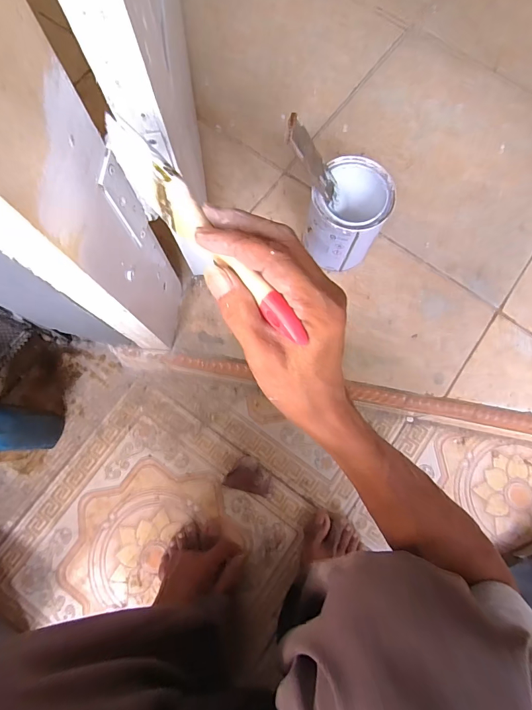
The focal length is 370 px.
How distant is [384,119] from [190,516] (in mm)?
739

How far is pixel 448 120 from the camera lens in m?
0.660

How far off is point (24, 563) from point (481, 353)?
750mm

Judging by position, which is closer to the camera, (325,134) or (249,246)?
(249,246)

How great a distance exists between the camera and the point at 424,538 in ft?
0.976

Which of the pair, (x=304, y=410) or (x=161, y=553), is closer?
(x=304, y=410)

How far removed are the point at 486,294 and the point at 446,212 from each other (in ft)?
0.485

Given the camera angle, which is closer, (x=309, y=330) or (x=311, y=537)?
(x=309, y=330)

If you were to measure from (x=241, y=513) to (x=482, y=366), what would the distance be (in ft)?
1.376

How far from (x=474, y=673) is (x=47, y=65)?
37.4 cm

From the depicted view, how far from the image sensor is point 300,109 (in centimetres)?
65.6

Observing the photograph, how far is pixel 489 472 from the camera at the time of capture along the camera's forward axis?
59.0cm

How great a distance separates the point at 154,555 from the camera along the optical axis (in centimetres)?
56.2

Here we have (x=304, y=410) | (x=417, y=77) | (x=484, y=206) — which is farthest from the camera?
(x=417, y=77)

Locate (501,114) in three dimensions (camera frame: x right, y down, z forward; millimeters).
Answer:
(423, -433, 673)

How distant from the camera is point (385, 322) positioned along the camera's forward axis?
56.3 cm

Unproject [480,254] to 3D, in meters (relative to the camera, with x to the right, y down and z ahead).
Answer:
(0.337, -0.158, 0.590)

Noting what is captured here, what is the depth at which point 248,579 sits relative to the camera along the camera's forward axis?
0.546 meters

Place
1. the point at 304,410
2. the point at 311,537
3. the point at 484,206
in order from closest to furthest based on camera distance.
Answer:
the point at 304,410 → the point at 311,537 → the point at 484,206

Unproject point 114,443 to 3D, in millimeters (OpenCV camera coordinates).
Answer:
(-242, 141, 593)

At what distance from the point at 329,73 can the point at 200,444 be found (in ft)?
2.291

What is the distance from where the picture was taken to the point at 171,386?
613mm

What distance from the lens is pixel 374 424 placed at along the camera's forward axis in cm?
60.0
